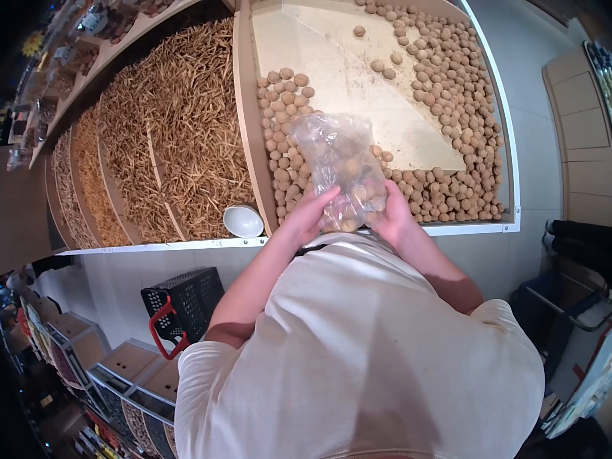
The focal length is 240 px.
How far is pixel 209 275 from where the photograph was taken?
1470 mm

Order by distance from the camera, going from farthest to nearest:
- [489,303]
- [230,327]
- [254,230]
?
1. [254,230]
2. [230,327]
3. [489,303]

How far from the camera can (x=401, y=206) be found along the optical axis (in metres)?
0.41

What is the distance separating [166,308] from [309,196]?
93.5 centimetres

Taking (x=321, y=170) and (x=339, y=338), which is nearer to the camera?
(x=339, y=338)

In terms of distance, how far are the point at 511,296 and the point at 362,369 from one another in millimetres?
1705

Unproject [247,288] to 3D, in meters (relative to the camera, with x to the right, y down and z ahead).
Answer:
(-0.108, 0.106, 0.411)

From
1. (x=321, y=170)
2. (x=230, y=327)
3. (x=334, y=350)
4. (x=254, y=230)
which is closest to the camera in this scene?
(x=334, y=350)

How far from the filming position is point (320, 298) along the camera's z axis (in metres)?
0.31

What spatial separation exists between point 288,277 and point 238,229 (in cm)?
28.9

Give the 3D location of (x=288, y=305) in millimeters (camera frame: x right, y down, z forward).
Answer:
(-26, 110, 326)

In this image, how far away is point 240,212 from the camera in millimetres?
594

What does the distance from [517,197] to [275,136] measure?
2.305ft

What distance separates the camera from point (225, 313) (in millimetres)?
396

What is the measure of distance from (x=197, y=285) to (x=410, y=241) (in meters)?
1.29

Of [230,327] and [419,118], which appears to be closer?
[230,327]

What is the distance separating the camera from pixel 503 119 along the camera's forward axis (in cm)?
44.6

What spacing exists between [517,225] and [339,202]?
0.54 meters

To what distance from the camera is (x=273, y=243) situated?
1.406ft

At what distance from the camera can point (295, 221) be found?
0.43 meters

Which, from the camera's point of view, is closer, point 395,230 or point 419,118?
point 395,230

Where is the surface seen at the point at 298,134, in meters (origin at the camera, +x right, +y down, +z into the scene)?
(-0.019, -0.225, 0.528)

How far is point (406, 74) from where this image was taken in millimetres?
476
